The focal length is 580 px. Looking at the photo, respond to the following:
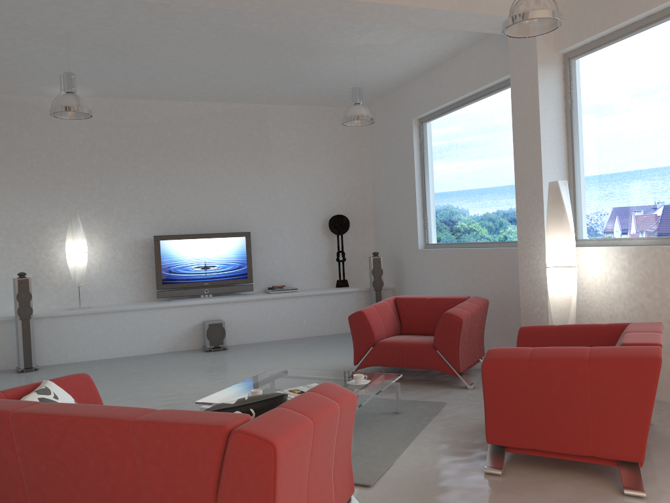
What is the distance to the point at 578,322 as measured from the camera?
208 inches

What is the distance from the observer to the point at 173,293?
8123 millimetres

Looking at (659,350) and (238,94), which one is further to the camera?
(238,94)

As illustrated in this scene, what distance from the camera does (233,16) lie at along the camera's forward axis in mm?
5412

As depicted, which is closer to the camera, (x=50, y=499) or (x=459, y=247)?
(x=50, y=499)

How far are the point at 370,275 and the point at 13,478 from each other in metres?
6.42

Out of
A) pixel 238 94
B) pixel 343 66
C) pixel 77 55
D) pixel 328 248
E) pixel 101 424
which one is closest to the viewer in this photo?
pixel 101 424

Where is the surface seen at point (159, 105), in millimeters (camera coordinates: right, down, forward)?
(-2503, -2082, 8298)

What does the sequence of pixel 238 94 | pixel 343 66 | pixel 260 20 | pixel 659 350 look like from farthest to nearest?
1. pixel 238 94
2. pixel 343 66
3. pixel 260 20
4. pixel 659 350

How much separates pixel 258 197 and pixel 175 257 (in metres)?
1.55

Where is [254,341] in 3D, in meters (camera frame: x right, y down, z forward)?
(-1.13, 1.27, 8.16)

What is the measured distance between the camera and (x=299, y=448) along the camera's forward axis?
2137 mm

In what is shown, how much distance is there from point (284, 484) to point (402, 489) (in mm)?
1310

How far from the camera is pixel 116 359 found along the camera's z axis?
7.38 metres

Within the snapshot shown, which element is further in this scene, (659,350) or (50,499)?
(659,350)

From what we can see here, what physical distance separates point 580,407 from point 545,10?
2.41 m

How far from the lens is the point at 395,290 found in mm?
8800

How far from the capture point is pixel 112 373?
6548 millimetres

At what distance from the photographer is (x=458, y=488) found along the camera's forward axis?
10.2 feet

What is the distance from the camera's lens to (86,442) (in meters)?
2.23

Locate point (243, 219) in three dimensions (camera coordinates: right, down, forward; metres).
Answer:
(-1.37, -0.48, 8.72)

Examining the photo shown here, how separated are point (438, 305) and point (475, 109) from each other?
8.13 feet

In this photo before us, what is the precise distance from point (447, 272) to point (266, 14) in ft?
12.4
